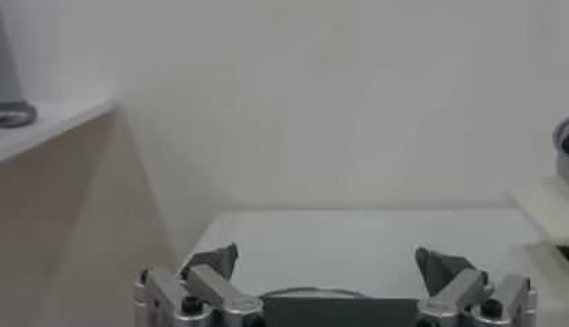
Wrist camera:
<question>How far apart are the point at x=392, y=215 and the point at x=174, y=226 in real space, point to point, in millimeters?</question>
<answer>Estimated: 386 millimeters.</answer>
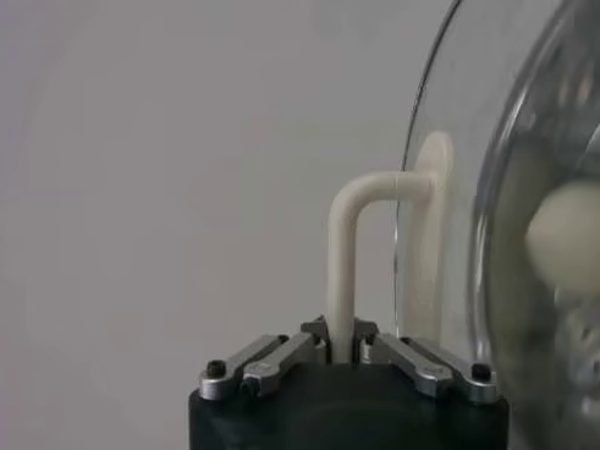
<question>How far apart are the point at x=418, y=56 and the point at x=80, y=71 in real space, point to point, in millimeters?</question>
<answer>Estimated: 448 millimeters.</answer>
